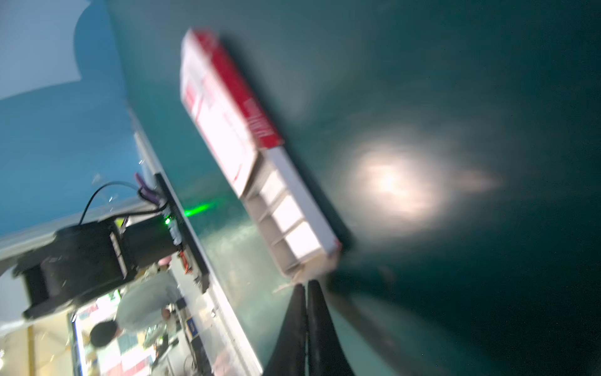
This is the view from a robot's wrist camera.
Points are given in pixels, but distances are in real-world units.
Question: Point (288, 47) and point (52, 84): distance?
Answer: The distance from point (288, 47) to point (52, 84) is 55.0 cm.

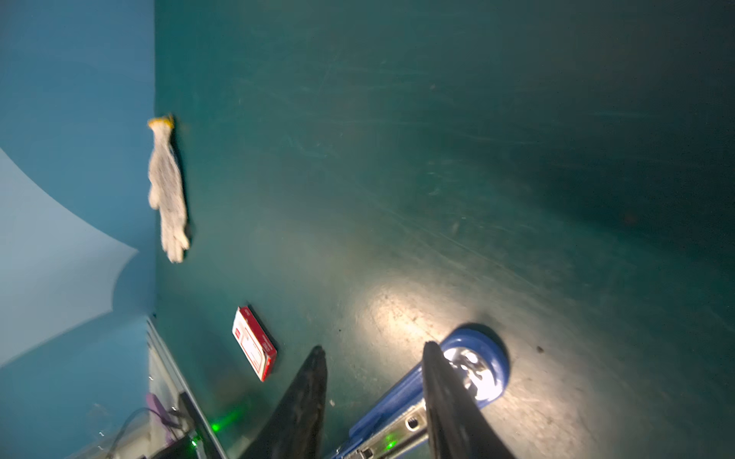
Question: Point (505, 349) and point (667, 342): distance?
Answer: The distance from point (505, 349) to point (667, 342) is 6.3 cm.

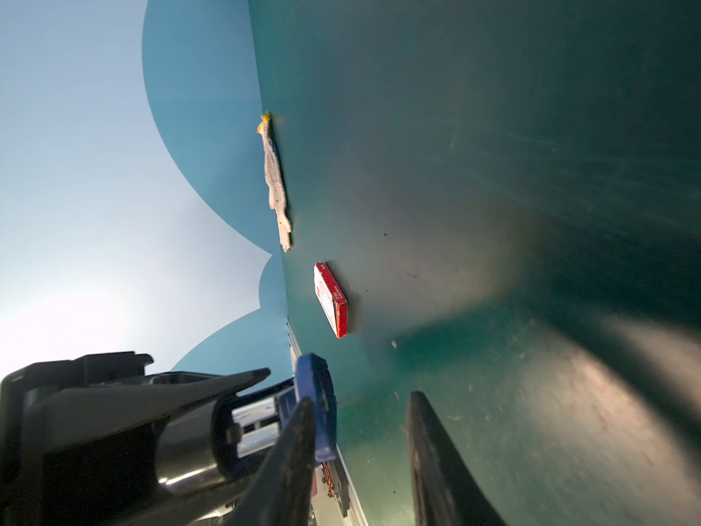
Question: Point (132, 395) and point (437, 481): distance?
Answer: The distance from point (132, 395) to point (437, 481) is 12.7 cm.

